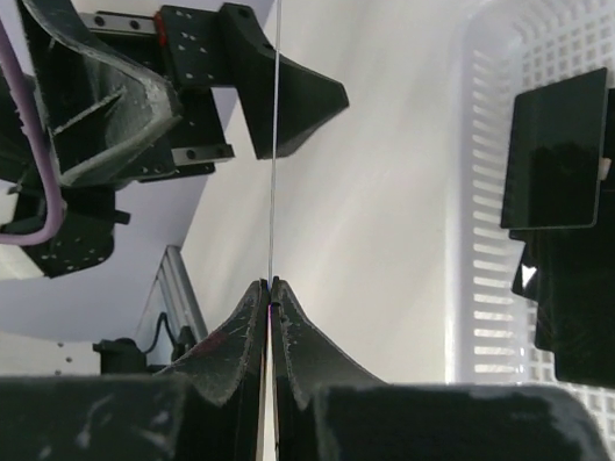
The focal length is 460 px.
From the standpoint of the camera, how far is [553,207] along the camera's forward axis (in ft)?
0.833

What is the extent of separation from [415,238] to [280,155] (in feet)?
0.416

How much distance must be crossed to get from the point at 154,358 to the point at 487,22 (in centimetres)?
68.6

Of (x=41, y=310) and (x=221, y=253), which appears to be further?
(x=41, y=310)

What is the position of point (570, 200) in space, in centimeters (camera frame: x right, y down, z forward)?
(13.9, -1.6, 24.7)

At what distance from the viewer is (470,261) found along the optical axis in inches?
10.36

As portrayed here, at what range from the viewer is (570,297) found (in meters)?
0.238

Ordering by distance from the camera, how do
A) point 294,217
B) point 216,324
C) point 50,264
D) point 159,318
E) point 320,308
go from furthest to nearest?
point 159,318 → point 216,324 → point 294,217 → point 320,308 → point 50,264

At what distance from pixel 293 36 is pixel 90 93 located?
41.9cm

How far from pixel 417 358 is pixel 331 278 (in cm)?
12.1

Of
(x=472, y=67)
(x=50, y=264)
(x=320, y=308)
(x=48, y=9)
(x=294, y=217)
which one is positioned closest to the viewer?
(x=48, y=9)

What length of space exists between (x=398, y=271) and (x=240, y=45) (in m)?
0.196

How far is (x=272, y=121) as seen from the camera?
25.9 cm

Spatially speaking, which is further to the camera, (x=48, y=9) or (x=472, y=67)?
(x=472, y=67)

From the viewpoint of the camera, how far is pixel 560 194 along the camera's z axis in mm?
251

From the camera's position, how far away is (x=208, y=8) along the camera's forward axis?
2.165ft

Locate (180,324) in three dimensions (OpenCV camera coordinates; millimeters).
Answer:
(-197, 146, 700)

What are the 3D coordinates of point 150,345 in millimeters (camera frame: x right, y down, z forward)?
(-283, 207, 805)

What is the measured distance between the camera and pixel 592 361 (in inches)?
8.80

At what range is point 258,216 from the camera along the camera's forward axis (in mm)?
561

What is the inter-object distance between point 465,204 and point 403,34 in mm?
200

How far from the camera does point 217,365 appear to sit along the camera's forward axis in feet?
0.261
